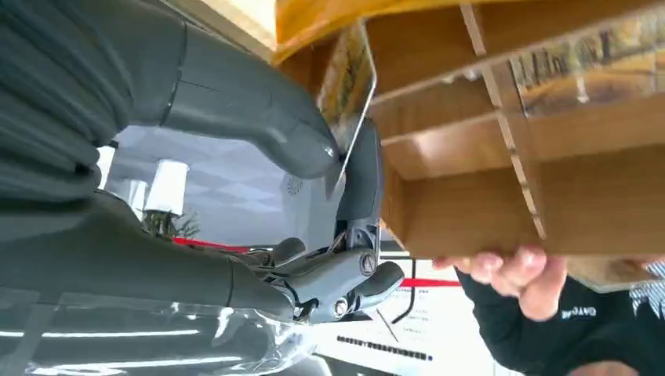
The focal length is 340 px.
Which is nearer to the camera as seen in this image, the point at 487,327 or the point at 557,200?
the point at 557,200

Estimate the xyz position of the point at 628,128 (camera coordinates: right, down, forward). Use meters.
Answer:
(0.162, -0.034, 0.184)

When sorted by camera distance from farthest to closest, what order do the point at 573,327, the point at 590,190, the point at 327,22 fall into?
the point at 573,327 > the point at 590,190 > the point at 327,22

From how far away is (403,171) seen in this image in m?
0.266

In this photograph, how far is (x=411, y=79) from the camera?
0.490ft

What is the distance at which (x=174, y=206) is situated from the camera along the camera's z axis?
106.02 inches

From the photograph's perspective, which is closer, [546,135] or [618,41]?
[618,41]

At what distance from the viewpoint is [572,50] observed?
0.525 feet

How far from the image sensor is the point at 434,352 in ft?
15.668

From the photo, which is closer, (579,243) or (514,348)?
(579,243)

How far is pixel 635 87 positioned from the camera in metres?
0.166

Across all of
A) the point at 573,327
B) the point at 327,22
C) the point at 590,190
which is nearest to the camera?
the point at 327,22

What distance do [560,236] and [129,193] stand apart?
3539mm

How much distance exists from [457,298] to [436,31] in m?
5.114

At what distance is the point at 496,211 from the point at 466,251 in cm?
3.4

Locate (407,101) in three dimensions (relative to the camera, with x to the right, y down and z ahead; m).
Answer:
(0.039, -0.047, 0.178)

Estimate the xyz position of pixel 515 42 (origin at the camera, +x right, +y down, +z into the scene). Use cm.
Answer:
(6.7, -5.5, 12.4)

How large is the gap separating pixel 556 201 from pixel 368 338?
5709 millimetres

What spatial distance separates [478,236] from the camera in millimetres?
229

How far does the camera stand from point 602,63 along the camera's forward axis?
6.34 inches

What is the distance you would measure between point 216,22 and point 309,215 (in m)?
1.076

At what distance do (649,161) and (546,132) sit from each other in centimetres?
5.4

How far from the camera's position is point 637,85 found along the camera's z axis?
16.5 cm
